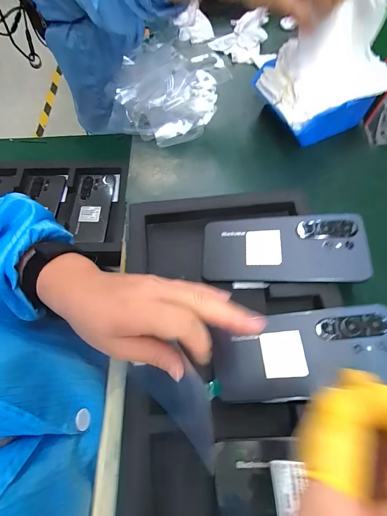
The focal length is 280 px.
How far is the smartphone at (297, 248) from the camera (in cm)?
31.1
